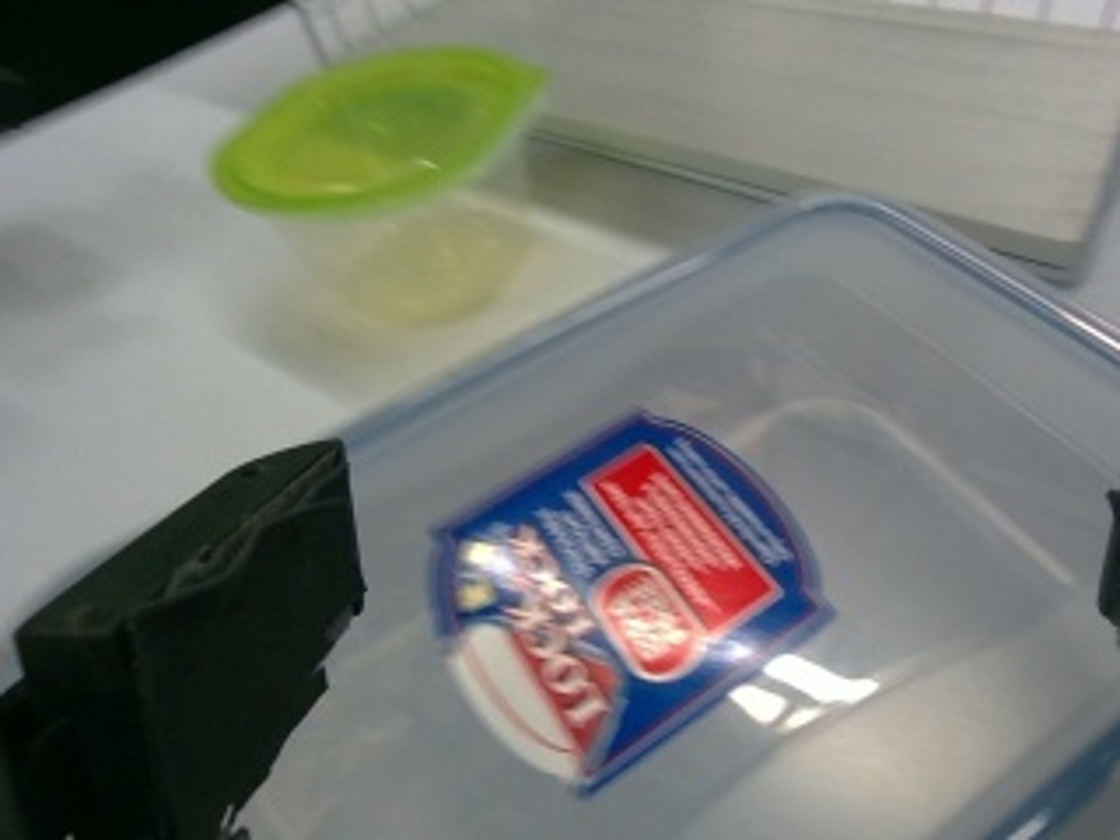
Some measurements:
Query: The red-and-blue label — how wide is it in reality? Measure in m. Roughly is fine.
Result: 0.05 meters
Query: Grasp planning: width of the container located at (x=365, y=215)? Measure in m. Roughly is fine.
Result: 0.12 meters
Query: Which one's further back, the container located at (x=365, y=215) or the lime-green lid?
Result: the lime-green lid
